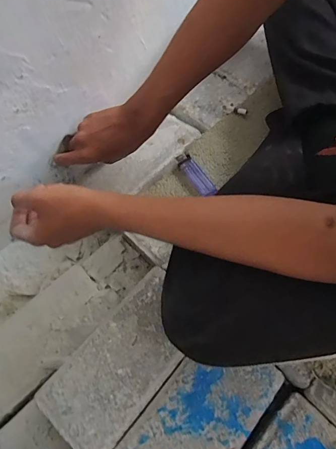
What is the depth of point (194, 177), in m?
0.491
